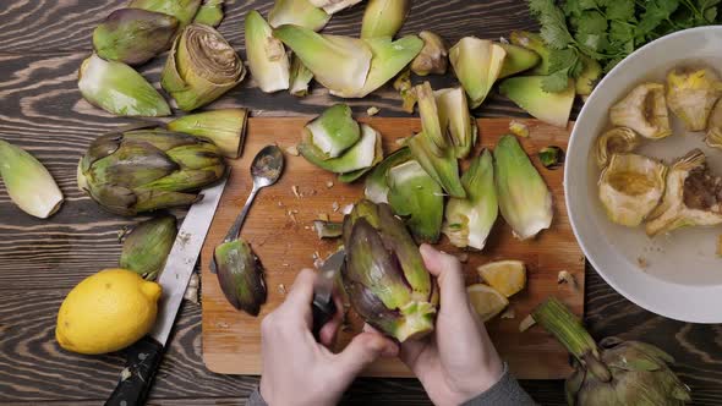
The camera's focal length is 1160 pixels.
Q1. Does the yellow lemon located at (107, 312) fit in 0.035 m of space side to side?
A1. No.

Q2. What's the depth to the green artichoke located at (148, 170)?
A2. Around 0.964 m.

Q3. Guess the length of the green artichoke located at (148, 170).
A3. Around 0.123 m.

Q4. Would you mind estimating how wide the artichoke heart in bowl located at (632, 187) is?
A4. Around 0.057 m.

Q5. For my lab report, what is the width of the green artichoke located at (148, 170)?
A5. Around 0.068 m.

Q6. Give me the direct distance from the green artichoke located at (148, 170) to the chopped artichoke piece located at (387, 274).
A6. Around 0.233 m.

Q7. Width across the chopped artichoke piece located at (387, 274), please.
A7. Around 0.062 m.

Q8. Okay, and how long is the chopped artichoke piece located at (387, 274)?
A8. Around 0.110 m.

